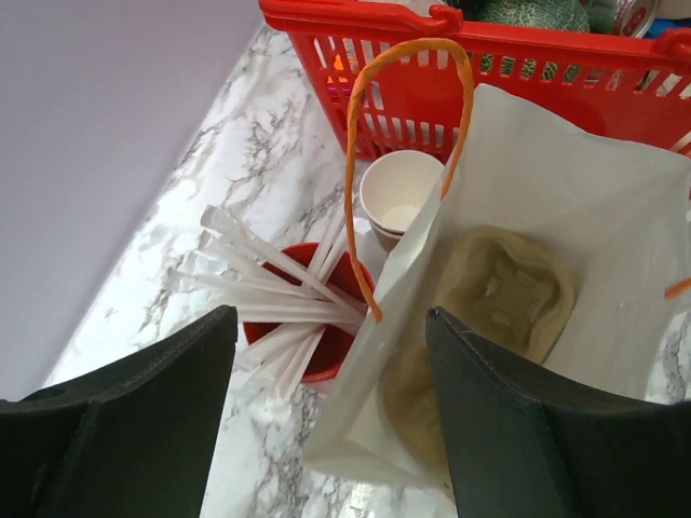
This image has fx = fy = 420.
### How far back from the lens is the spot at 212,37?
Around 572 millimeters.

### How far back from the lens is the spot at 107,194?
Around 495 millimeters.

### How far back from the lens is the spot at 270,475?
Around 420 millimeters.

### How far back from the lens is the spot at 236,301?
Around 283 millimeters.

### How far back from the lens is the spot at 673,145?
Around 355 millimeters.

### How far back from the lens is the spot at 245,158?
Around 565 millimeters.

